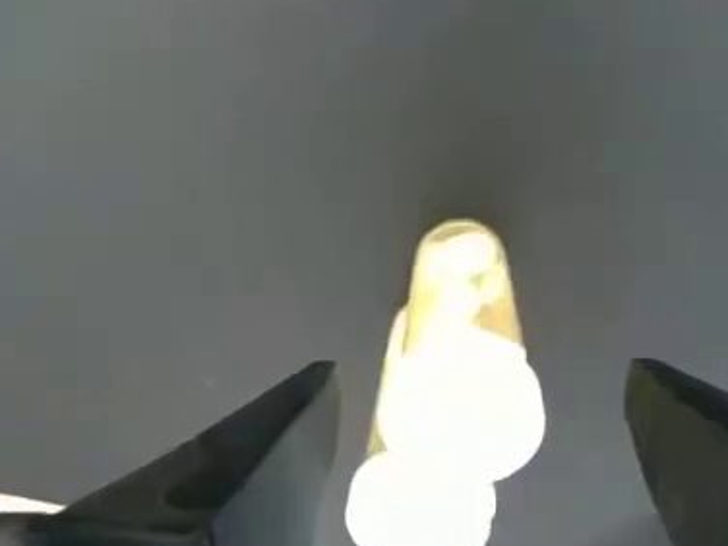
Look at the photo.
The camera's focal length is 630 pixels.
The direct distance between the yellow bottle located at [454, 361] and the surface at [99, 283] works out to 11 centimetres.
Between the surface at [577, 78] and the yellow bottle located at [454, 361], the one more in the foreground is the yellow bottle located at [454, 361].
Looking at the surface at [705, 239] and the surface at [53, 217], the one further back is the surface at [53, 217].
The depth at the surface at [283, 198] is 15 centimetres.
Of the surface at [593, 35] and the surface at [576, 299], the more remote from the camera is the surface at [576, 299].
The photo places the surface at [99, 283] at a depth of 18 centimetres.
